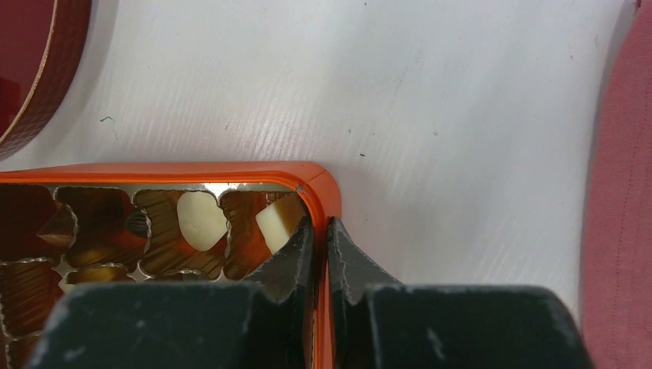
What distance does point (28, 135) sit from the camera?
21.7cm

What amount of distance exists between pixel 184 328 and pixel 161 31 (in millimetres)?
213

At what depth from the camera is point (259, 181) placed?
0.424ft

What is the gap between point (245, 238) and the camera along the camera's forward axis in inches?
6.57

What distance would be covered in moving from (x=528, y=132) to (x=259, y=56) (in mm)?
146

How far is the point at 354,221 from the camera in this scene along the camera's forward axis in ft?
0.608

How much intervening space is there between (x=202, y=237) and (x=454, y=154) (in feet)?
0.452

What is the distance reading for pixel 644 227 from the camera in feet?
0.504

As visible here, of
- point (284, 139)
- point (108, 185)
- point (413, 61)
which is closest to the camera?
point (108, 185)

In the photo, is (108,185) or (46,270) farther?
(46,270)

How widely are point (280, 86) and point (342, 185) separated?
65 millimetres

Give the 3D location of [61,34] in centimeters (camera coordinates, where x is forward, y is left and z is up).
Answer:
(18.7, 14.9, 8.6)

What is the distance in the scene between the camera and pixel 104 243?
0.176m

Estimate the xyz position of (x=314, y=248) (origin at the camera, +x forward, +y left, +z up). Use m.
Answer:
(0.103, 0.003, -0.019)

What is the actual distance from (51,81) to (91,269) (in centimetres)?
11.7

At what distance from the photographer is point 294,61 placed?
0.181m

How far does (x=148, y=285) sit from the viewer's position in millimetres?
34

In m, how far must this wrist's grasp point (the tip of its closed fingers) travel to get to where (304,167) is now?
0.030

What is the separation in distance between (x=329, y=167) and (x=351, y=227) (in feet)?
0.117

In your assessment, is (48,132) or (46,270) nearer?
(46,270)

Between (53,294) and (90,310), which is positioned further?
(53,294)

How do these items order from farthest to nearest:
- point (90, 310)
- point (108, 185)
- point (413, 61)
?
point (413, 61) → point (108, 185) → point (90, 310)

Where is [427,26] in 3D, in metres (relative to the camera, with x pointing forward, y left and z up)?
(0.165, -0.052, 0.079)

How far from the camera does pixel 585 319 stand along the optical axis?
0.537 feet

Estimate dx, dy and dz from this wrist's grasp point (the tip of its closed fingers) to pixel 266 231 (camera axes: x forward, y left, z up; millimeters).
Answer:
(9, 26, -5)

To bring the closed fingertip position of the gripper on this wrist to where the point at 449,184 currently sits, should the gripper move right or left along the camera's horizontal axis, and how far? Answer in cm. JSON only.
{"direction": "right", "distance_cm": 6.6}

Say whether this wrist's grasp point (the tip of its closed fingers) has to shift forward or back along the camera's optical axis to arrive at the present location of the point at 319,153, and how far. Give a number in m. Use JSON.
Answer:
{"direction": "forward", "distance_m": 0.036}
